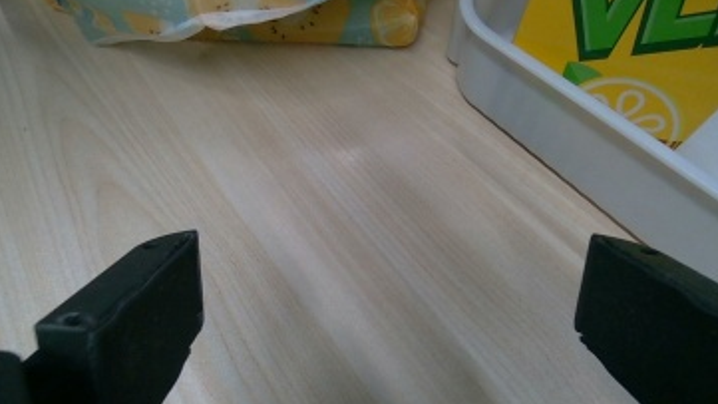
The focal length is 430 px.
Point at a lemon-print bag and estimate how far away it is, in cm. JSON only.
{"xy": [291, 10], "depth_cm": 15.5}
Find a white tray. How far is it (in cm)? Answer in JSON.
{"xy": [681, 211], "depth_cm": 12.9}
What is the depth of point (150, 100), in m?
0.190
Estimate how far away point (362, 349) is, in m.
0.135
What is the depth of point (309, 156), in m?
0.172
